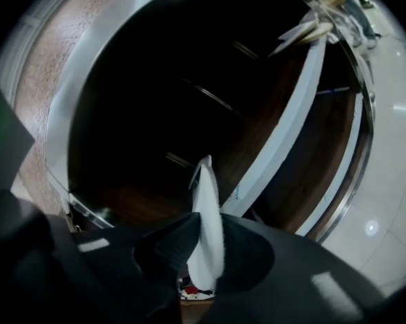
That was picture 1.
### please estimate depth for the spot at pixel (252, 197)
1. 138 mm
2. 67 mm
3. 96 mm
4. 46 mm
1

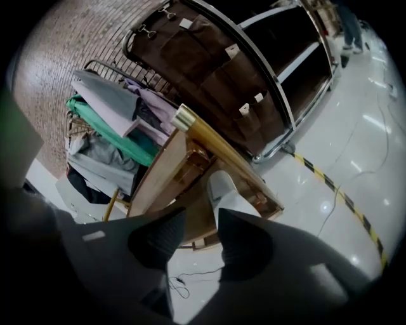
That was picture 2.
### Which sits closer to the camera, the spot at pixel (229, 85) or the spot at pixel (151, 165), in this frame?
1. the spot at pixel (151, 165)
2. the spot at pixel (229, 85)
2

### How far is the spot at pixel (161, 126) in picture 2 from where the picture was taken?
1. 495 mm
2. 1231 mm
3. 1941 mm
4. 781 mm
1

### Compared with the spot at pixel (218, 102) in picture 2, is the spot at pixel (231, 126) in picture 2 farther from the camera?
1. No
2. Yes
2

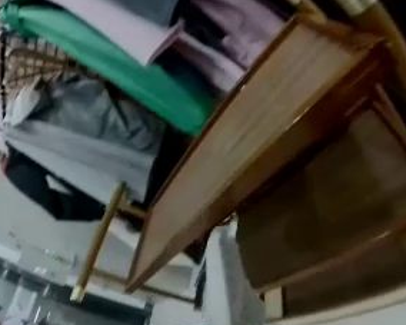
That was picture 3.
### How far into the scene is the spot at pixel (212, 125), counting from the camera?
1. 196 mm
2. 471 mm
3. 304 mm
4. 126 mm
2

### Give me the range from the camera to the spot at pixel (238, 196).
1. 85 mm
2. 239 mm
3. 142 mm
2

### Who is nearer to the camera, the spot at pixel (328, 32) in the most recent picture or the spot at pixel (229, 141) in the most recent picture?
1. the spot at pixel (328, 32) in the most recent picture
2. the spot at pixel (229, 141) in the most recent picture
1

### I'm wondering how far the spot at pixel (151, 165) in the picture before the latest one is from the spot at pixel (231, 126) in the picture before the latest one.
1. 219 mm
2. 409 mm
2

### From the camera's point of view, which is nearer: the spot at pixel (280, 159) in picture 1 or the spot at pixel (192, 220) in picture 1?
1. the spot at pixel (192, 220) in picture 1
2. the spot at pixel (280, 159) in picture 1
1

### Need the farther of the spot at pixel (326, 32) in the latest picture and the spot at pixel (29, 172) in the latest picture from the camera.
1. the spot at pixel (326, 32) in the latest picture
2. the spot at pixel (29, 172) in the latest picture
2

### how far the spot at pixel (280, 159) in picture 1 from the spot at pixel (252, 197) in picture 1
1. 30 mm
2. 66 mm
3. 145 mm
2

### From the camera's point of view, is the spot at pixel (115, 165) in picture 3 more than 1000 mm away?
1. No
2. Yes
1

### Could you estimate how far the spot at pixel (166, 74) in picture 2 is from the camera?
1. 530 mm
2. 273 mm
2

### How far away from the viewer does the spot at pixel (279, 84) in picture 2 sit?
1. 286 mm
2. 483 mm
1

